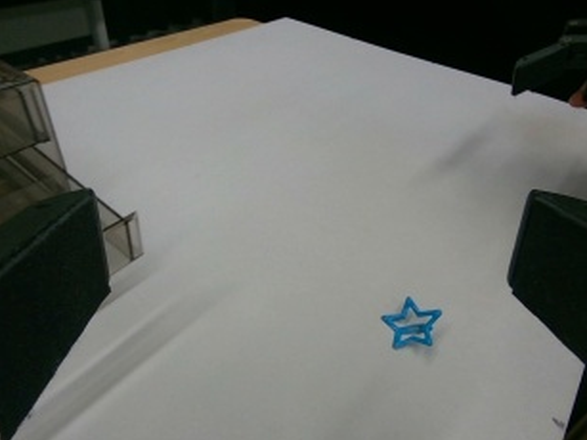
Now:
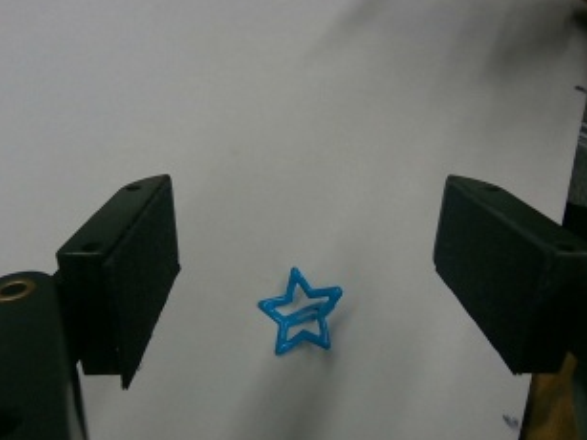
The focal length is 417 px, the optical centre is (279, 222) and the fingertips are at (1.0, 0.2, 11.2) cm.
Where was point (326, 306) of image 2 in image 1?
[429, 322]
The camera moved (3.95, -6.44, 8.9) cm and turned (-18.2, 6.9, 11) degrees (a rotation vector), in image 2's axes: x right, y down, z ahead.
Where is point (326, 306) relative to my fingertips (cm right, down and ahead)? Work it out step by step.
Same point in image 1: (429, 322)
Lens distortion: small
Corrected for the turn = (429, 322) rotated by (18.2, -6.9, -11) degrees = (376, 163)
Disparity in y = 163 − 306 = -143 px
Pixels from centre = 163 − 222 = -59 px
Depth = (focal length × move down − pixels from centre × move ahead) / disparity = (417 × (-6.44) − (-59) × 8.9) / (-143) = (-2685.48 − (-525.1)) / (-143) = -2160.38 / (-143) = 15.1 cm
Right of the camera = (x − centre x) × depth / focal length = (326 − 279) × 15.1 / 417 = 1.7 cm
Down from the camera = (y − centre y) × depth / focal length = (306 − 222) × 15.1 / 417 = 3.0 cm
From the fingertips = (right, down, depth) − fingertips = (1.7, 3.0, 15.1) − (1.0, 0.2, 11.2) = (0.7, 2.8, 3.9) cm
Between the fingers? no
